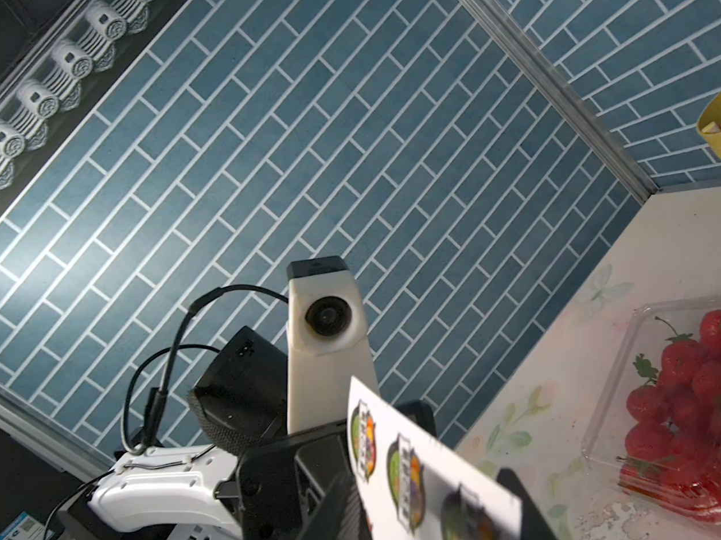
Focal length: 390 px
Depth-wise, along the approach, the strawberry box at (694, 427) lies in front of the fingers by 19.2 cm.
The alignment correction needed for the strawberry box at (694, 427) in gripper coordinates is 25.1 cm right and 19.2 cm down.
